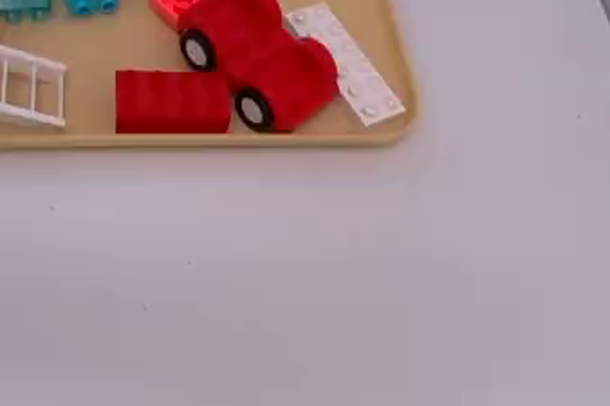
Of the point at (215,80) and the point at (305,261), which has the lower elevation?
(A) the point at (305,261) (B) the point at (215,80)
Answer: (A)
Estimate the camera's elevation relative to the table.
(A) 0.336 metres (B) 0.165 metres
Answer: (A)
